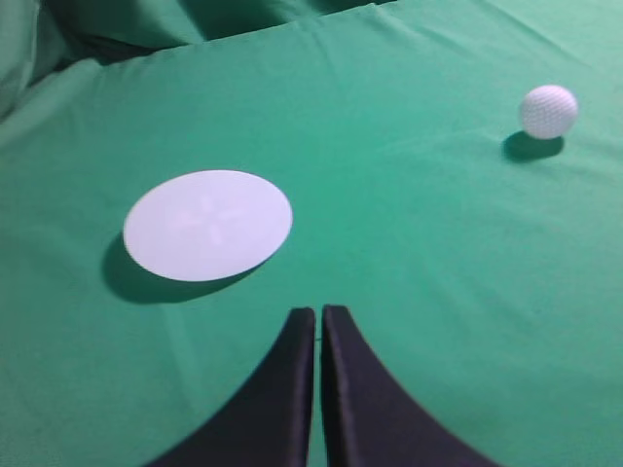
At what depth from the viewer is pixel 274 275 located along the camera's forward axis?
31.1cm

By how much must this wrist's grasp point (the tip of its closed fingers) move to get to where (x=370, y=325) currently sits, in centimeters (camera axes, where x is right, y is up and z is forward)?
(3.1, -2.9, 15.1)

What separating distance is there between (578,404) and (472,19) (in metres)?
0.49

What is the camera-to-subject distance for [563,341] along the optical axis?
0.805ft

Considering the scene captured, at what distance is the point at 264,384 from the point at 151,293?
25.6 cm

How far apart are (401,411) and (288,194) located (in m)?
0.31

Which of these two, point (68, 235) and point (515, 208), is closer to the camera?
point (515, 208)

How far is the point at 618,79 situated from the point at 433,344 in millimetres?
331

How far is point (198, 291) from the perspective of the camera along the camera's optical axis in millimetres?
312

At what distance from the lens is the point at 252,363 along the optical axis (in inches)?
10.40

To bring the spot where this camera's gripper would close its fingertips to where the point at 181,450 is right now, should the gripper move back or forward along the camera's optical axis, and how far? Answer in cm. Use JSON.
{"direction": "back", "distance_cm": 5.8}

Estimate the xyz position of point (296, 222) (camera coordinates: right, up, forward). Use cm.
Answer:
(-1.1, -0.3, 34.9)

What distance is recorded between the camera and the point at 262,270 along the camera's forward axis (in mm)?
317

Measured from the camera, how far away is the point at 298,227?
0.34m

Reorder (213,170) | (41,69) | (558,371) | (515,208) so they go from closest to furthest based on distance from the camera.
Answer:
(558,371) < (515,208) < (213,170) < (41,69)

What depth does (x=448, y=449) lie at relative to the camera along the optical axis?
64 mm

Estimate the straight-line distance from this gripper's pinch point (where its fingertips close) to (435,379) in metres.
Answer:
0.14

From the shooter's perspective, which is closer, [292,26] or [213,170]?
[213,170]

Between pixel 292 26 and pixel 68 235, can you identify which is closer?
pixel 68 235

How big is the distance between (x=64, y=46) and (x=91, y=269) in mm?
447

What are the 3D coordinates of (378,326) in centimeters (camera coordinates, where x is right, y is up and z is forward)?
(3.7, -6.1, 27.0)

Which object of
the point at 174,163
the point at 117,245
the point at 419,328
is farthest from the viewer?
the point at 174,163

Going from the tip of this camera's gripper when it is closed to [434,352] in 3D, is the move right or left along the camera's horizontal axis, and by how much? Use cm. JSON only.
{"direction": "right", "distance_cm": 6.2}

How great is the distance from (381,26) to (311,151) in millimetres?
284

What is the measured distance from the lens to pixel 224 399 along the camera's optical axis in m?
0.25

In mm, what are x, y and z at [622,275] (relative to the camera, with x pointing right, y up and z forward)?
(174, -33, 270)

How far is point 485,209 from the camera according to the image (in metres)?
0.33
